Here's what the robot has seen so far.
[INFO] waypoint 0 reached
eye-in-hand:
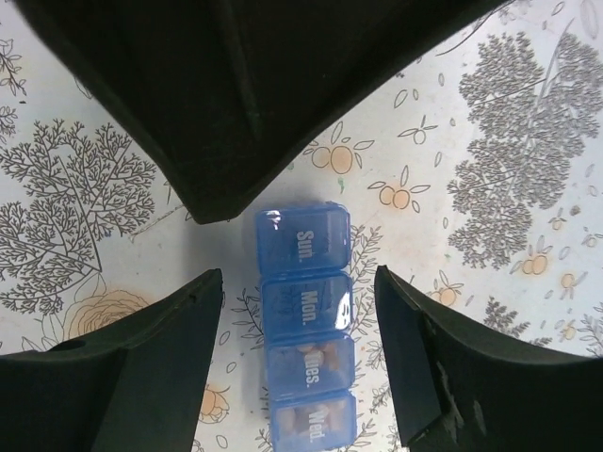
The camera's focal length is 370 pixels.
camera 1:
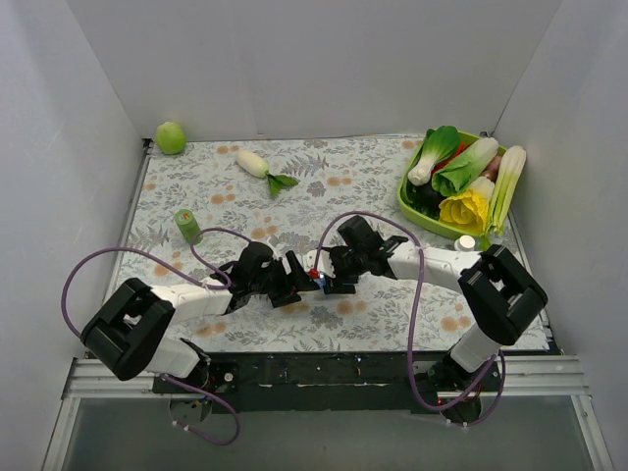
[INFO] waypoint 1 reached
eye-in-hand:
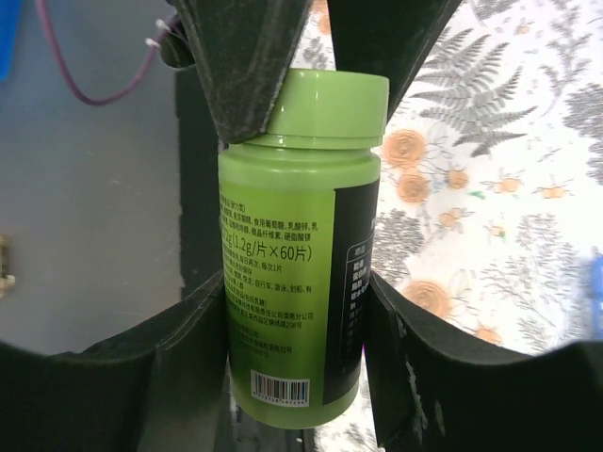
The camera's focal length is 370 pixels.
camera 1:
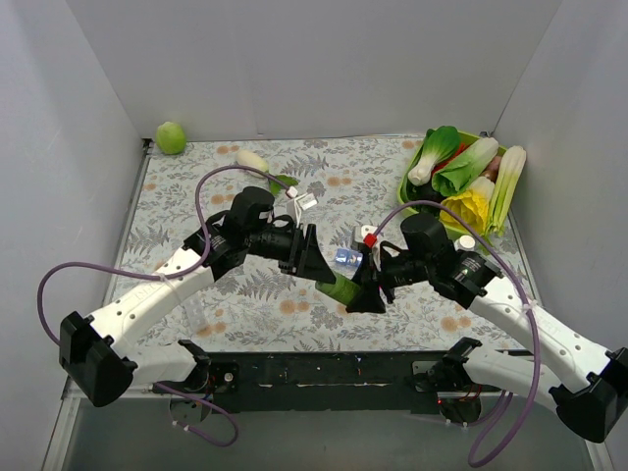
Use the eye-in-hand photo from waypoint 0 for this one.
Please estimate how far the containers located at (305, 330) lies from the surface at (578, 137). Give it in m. approx. 0.183 metres
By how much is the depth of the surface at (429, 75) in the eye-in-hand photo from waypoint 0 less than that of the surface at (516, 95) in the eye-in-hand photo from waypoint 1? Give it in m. 0.158 metres
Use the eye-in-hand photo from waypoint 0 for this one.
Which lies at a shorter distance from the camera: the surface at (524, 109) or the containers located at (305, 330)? the containers located at (305, 330)
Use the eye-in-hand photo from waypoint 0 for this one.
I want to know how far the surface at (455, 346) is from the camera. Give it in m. approx. 0.075 metres
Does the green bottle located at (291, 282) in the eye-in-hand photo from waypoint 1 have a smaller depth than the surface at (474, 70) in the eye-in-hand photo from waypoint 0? yes
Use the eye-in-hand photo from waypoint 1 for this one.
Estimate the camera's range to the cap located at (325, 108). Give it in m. approx. 0.087 metres
